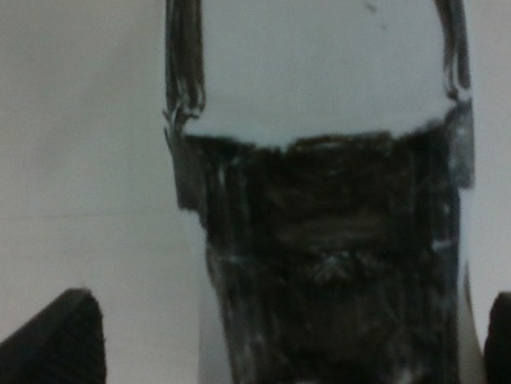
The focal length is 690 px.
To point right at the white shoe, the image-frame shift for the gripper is up.
